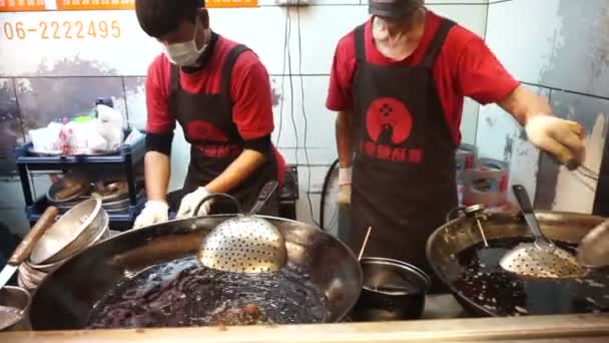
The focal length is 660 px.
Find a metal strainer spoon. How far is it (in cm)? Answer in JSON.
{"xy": [539, 250], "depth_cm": 187.6}
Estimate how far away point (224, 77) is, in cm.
286.7
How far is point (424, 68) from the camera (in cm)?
259.7
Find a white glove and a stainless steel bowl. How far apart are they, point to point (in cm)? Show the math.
White glove: at (558, 138), depth ≈ 193.6 cm
Stainless steel bowl: at (391, 291), depth ≈ 171.6 cm
Difference across the image ≈ 66.4 cm
Depth difference = 193.6 − 171.6 = 22.0 cm
Total distance = √(difference across the image² + depth difference²) = √(66.4² + 22.0²) = 69.9 cm
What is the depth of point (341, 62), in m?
2.877
